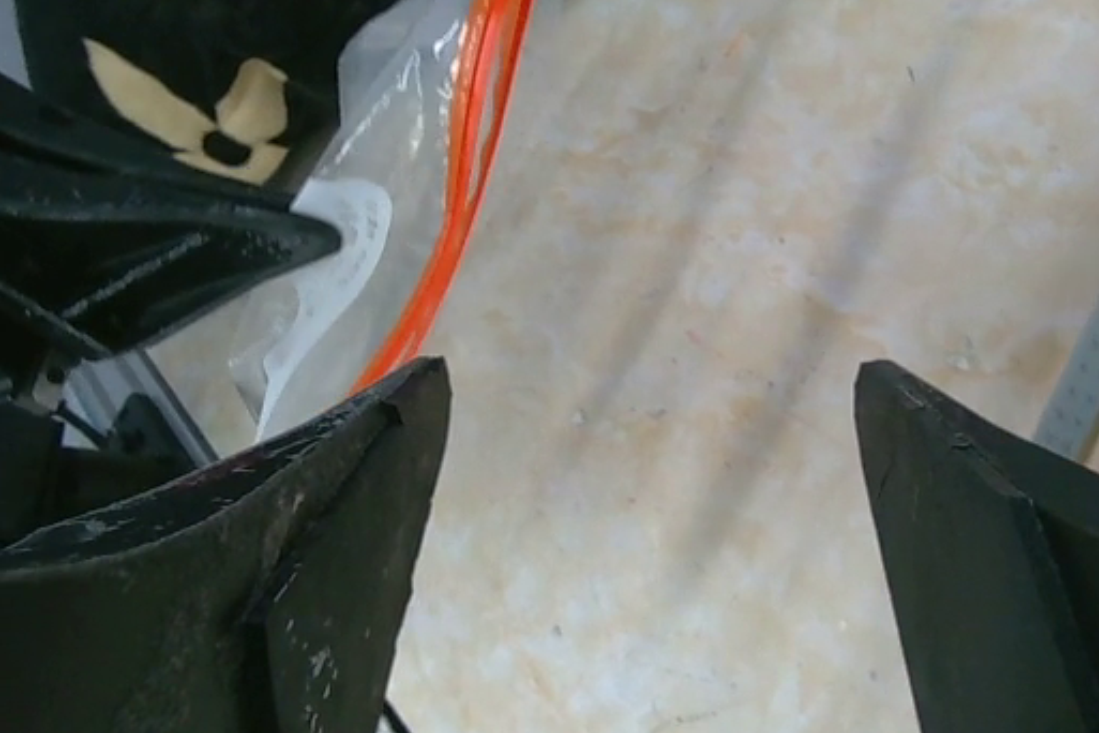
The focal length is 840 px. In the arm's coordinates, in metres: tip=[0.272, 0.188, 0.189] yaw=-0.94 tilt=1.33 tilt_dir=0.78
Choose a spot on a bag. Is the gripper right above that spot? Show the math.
Bag: at (425, 78)
Going straight down, the gripper lands at: (934, 496)
Offset right in the picture ~ -0.072 m
Offset up in the picture ~ 0.091 m
Picture right, in the arm's axes = (cos(yaw), sin(yaw)) = (cos(-0.94), sin(-0.94)) = (0.590, -0.808)
Picture up, in the arm's axes = (-sin(yaw), cos(yaw)) = (0.808, 0.590)
Move = offset right * picture right + offset up * picture up = -0.072 * (0.590, -0.808) + 0.091 * (0.808, 0.590) = (0.031, 0.112) m
Goal = tip + move = (0.272, 0.188) + (0.031, 0.112) = (0.303, 0.300) m
Length of the move = sqrt(0.031**2 + 0.112**2) = 0.116 m
Lined up (within 0.02 m)? 0.116 >= 0.02, so no
